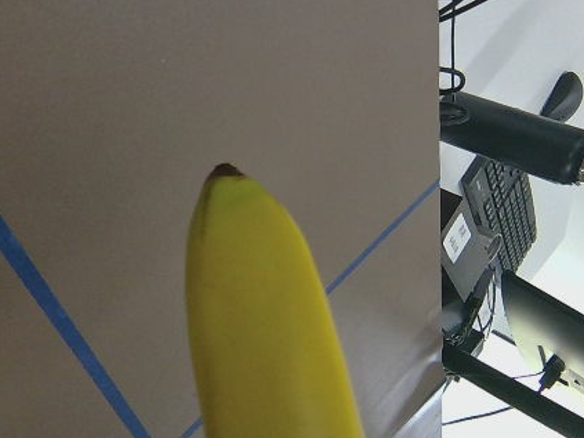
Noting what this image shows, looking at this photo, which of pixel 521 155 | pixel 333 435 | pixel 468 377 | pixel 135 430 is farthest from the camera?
pixel 468 377

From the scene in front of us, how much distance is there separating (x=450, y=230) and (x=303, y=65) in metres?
0.485

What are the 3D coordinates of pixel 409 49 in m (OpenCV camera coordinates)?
(0.099, -0.144, 0.545)

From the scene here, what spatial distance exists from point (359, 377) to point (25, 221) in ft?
1.663

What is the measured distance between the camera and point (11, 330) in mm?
355

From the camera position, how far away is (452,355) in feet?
3.666

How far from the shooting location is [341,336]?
0.672 meters

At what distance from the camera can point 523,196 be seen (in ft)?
3.951

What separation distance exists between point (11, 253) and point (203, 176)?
0.134 m

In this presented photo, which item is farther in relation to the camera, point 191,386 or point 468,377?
point 468,377

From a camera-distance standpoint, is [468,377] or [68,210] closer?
[68,210]

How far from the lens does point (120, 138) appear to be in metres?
0.357

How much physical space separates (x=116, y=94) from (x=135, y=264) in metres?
0.117

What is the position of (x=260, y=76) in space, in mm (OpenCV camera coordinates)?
(-21, -95, 423)

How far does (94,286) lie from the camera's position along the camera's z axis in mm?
388

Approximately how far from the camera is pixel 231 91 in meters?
0.408

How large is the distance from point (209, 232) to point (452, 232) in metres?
0.761

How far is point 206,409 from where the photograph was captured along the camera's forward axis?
15.2 centimetres

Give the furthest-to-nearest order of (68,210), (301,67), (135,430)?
(135,430)
(301,67)
(68,210)

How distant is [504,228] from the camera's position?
1.194 m

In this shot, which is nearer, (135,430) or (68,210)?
(68,210)

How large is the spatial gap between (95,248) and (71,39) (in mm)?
126

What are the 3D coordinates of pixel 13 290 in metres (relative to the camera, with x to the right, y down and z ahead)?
(-0.153, 0.040, 0.345)
